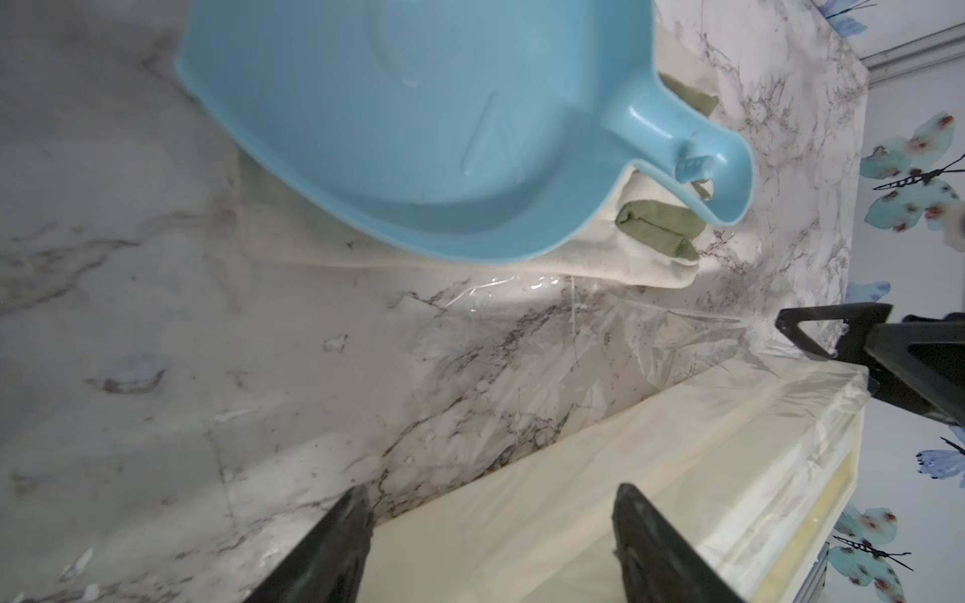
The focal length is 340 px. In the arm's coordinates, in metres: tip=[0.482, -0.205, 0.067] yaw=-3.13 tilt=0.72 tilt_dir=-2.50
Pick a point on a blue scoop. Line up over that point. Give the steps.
Blue scoop: at (457, 122)
Where the gripper would land: (417, 436)
Error right in the picture ≈ 0.010 m
Error up in the picture ≈ 0.110 m
Picture right, in the arm's axes = (cos(yaw), sin(yaw)) = (cos(-3.13), sin(-3.13)) = (-1.000, -0.012)
Picture up, in the arm's axes = (-sin(yaw), cos(yaw)) = (0.012, -1.000)
Move = error right × picture right + error up × picture up = 0.010 × (-1.000, -0.012) + 0.110 × (0.012, -1.000) = (-0.009, -0.110) m
New position = tip + move = (0.482, -0.205) + (-0.009, -0.110) = (0.473, -0.315) m
Length of the move = √((-0.009)² + (-0.110)²) = 0.110 m
Lined up already (within 0.02 m)? 0.110 ≥ 0.02, so no
